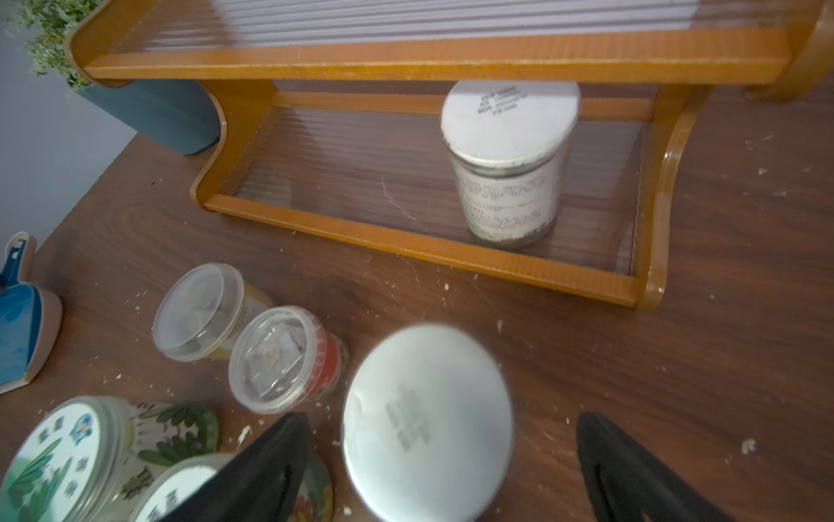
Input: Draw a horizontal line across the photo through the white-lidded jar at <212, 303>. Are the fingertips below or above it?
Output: Below.
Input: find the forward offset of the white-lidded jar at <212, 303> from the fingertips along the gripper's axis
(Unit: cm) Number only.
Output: 14.5
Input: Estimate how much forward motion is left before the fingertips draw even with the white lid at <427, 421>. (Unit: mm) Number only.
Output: 31
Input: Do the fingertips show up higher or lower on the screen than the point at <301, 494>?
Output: Higher.
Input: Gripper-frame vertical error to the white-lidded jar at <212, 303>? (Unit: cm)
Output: down 5.3
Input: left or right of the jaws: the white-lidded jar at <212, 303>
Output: left
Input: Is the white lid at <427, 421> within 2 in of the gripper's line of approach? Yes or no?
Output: Yes.
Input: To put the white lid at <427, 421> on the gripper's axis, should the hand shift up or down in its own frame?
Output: down
